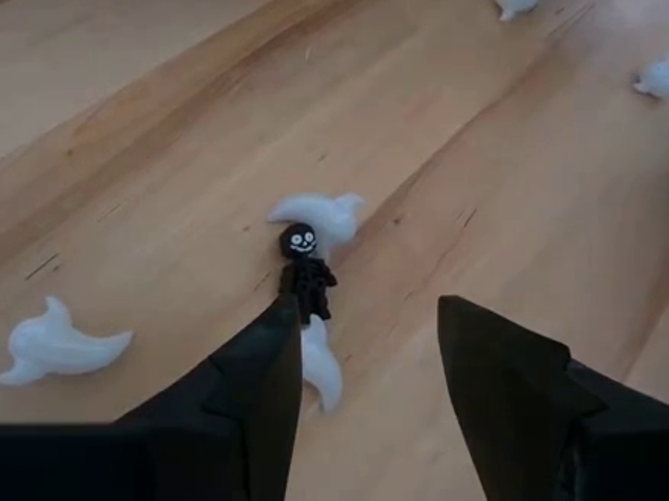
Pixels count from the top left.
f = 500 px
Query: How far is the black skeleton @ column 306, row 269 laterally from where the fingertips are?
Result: 2.0 centimetres to the left.
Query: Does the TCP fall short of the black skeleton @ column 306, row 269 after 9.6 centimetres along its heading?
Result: No.
